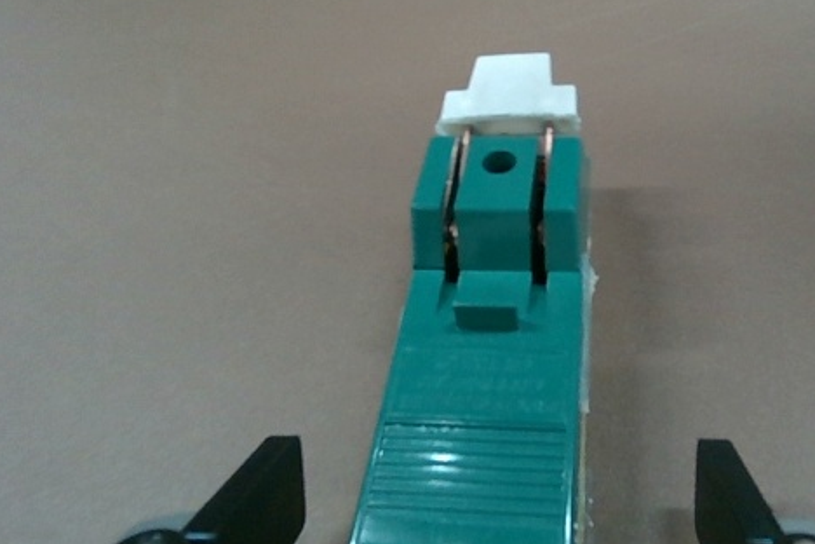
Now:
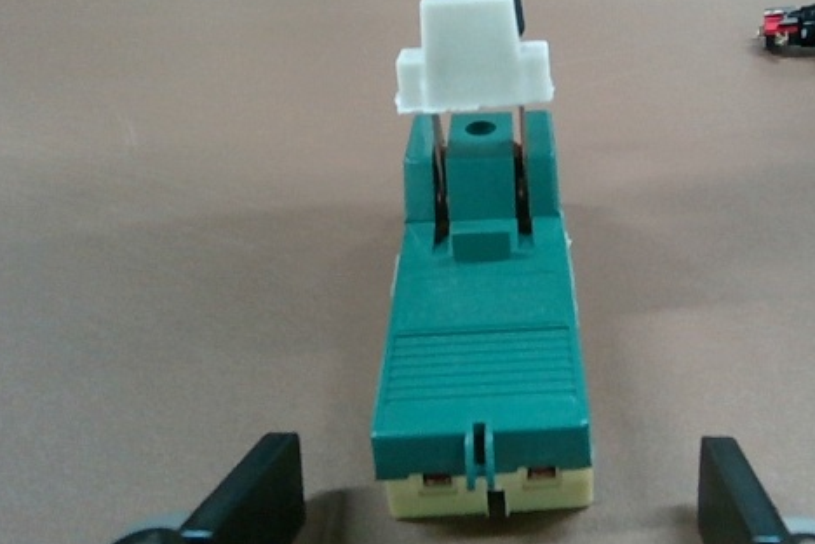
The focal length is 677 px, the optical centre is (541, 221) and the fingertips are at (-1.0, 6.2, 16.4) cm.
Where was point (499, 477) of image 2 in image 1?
out of view
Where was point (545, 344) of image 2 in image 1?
[539, 450]
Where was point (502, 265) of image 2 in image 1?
[507, 339]
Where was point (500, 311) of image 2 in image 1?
[497, 402]
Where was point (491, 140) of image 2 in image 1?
[510, 181]
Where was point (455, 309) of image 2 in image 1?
[450, 394]
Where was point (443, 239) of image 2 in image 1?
[451, 289]
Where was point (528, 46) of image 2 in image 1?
[558, 89]
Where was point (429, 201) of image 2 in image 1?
[439, 246]
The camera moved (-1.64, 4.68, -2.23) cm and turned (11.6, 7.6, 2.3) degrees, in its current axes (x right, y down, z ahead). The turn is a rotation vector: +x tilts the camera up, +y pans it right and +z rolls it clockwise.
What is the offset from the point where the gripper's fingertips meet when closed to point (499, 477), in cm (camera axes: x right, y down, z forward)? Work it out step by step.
In image 1: out of view, so can't triangulate
Depth ~ 13.6 cm
Right of the camera = (x - centre x) * depth / focal length = (499 - 541) * 13.6 / 677 = -0.8 cm
Down from the camera = (y - centre y) * depth / focal length = (477 - 221) * 13.6 / 677 = 5.1 cm
Offset = (right, down, depth) - fingertips = (-0.8, 5.1, 13.6) - (-1.0, 6.2, 16.4) = (0.2, -1.1, -2.8) cm
Is that point where the fingertips would close? maybe
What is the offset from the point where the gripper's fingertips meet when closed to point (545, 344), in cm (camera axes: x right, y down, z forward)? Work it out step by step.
In image 1: (539, 450)
Lens distortion: small
Without the rotation = (539, 450) rotated by (-11.6, -7.6, -2.3) degrees = (457, 621)
Shift in y = 621 - 344 = 277 px
Pixels from centre = 621 - 221 = 400 px
Depth = (focal length * move down - pixels from centre * move ahead) / shift = (677 * 4.68 - 400 * (-2.23)) / 277 = (3168.36 - (-892)) / 277 = 4060.36 / 277 = 14.7 cm
Right of the camera = (x - centre x) * depth / focal length = (545 - 541) * 14.7 / 677 = 0.1 cm
Down from the camera = (y - centre y) * depth / focal length = (344 - 221) * 14.7 / 677 = 2.7 cm
Offset = (right, down, depth) - fingertips = (0.1, 2.7, 14.7) - (-1.0, 6.2, 16.4) = (1.1, -3.5, -1.7) cm
Is that point where the fingertips would close? no
